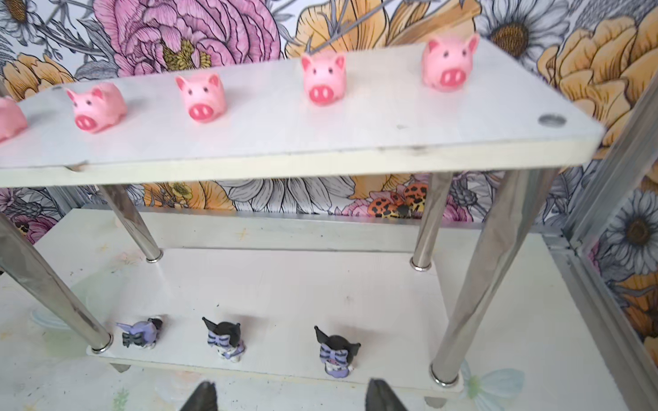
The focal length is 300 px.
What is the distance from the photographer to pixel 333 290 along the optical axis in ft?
1.47

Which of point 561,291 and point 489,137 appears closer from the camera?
point 489,137

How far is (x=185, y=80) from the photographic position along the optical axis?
215mm

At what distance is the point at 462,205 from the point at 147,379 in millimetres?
644

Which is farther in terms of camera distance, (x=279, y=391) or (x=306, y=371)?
(x=279, y=391)

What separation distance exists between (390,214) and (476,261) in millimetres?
443

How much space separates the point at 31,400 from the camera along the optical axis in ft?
1.27

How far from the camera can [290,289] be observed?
450mm

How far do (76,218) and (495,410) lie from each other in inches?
37.40

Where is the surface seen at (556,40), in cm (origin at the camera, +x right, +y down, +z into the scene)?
(30.8, -21.1, 47.5)

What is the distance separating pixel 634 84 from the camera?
500 mm

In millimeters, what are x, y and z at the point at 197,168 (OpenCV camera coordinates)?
(-86, -22, 187)

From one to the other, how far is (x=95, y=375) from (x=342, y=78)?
53.8 centimetres

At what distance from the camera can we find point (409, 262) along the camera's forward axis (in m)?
0.48

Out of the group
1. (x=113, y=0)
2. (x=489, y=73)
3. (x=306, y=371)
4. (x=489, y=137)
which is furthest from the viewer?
(x=113, y=0)

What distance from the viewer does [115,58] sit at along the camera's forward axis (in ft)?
1.79

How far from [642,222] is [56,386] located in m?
0.94

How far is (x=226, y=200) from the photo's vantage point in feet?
2.37

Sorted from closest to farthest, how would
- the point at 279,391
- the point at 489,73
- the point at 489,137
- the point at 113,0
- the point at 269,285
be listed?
1. the point at 489,137
2. the point at 489,73
3. the point at 279,391
4. the point at 269,285
5. the point at 113,0

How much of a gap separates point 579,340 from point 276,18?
0.63 metres

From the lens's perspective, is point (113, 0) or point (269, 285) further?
point (113, 0)

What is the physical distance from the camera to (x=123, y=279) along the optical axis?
1.829ft

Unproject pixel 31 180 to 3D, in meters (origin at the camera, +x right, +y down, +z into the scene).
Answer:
(-0.218, -0.018, 0.195)
